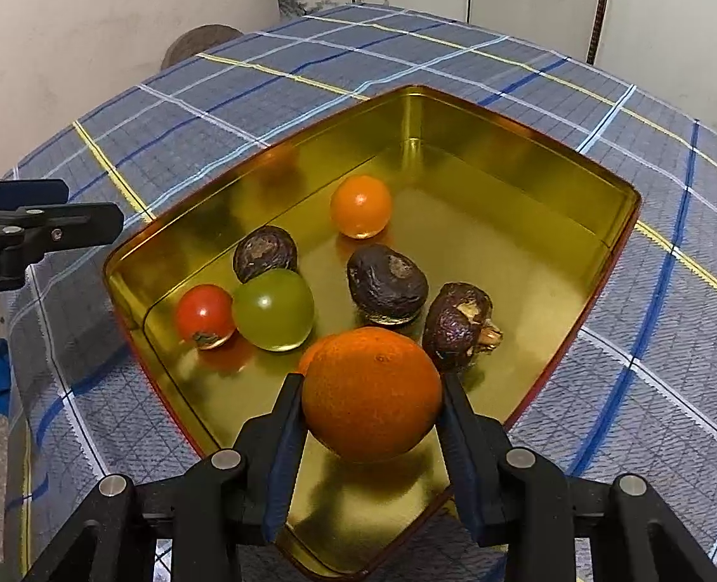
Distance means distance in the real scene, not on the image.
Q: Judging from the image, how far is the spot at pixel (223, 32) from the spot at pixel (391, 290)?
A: About 174.8 centimeters.
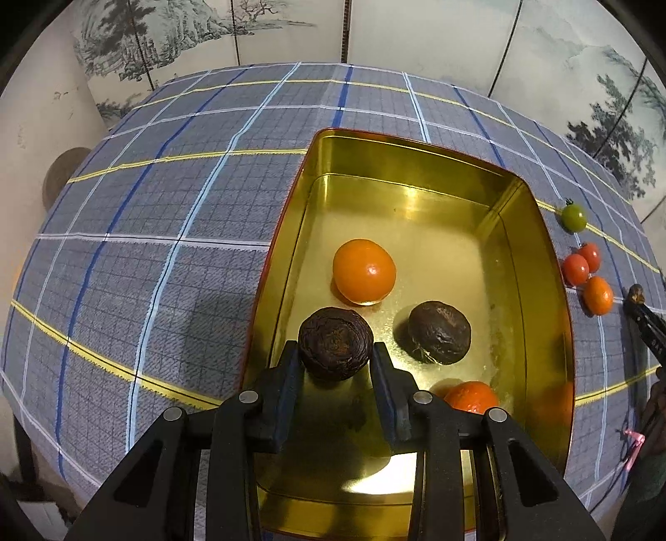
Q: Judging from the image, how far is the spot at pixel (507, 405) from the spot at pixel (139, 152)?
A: About 46.4 centimeters.
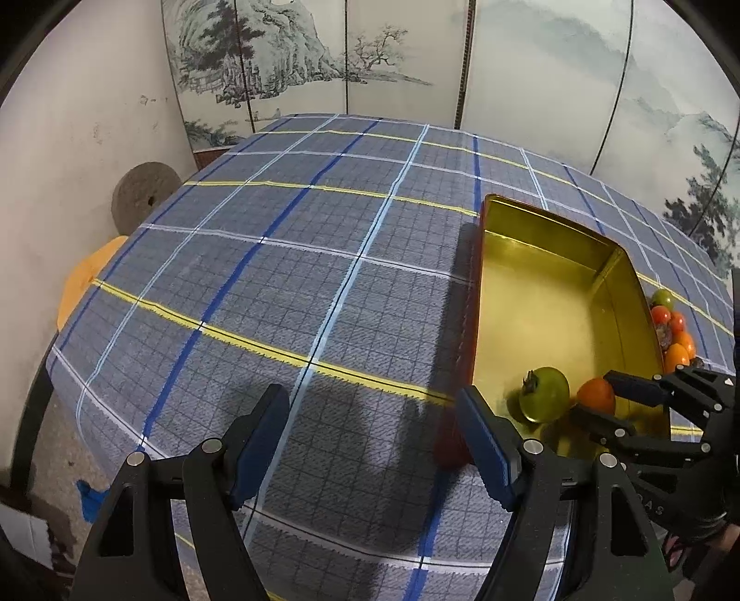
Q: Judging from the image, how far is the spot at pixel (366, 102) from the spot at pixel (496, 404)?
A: About 111.5 centimeters.
